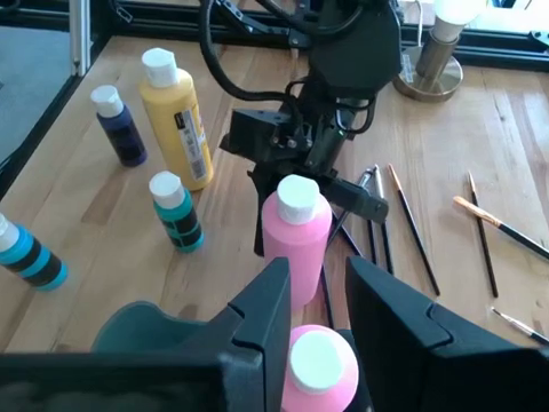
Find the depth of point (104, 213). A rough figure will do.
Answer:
The camera is 43 centimeters from point (104, 213).
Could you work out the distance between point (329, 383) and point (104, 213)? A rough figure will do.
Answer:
Looks like 34 centimeters.
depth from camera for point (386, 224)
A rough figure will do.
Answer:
41 centimeters or so.
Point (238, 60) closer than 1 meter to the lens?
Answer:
yep
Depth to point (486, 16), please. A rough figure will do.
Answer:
Its depth is about 62 centimeters.
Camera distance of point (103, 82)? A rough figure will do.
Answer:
It's about 55 centimeters away.
